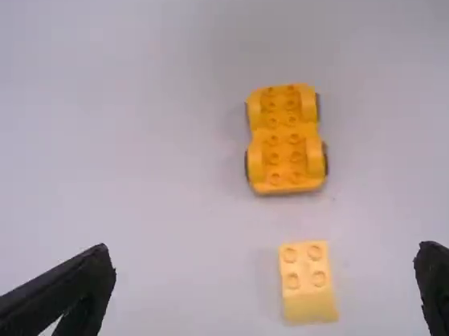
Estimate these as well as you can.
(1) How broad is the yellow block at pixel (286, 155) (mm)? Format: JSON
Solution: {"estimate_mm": 51}
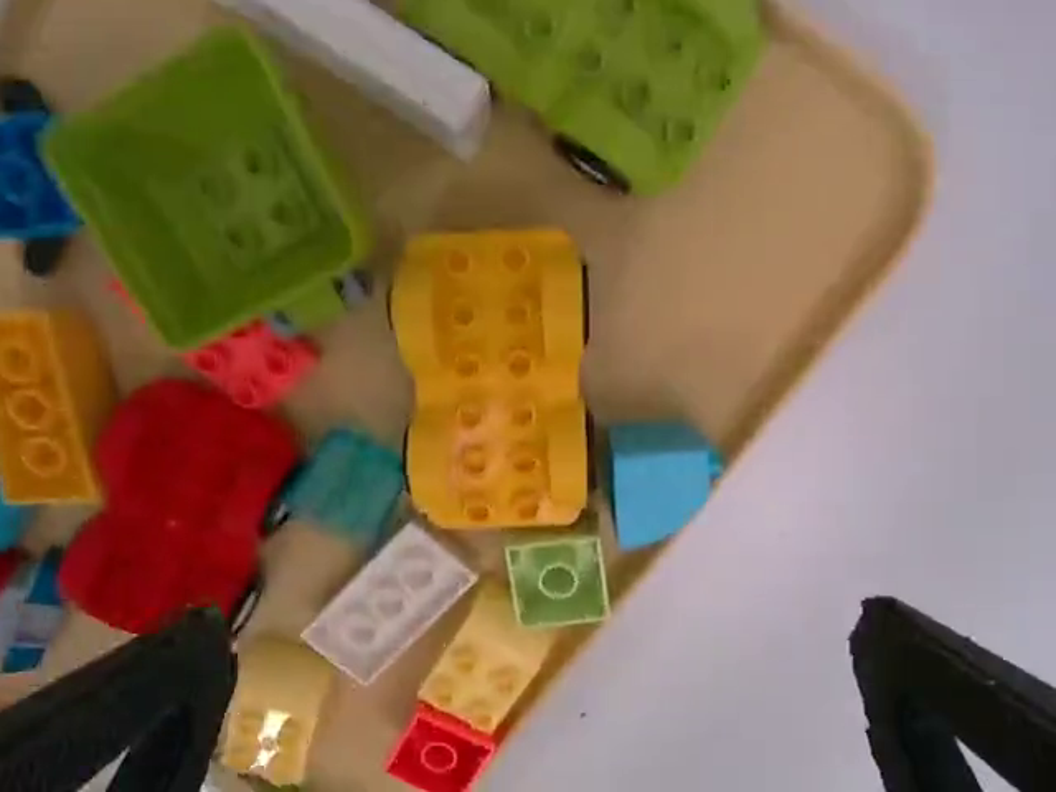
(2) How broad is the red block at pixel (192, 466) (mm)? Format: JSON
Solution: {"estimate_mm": 57}
